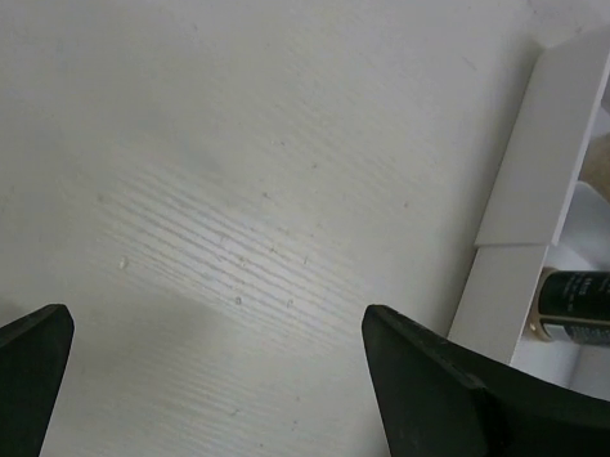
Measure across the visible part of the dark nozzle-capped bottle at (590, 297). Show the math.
Real size ≈ 3.5 cm
Edge pixels: (589, 344), (592, 271)
Size in the image = √((592 - 589)² + (344 - 271)²) = 73 px
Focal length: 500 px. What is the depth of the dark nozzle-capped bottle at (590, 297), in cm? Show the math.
Depth = focal length · real size / size in the image = 500 · 3.5 / 73 = 24.0 cm
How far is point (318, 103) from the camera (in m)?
0.227
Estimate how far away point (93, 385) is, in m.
0.185
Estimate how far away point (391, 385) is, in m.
0.124
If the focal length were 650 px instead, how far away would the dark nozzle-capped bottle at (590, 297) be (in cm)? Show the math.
Depth = focal length · real size / size in the image = 650 · 3.5 / 73 = 31.2 cm
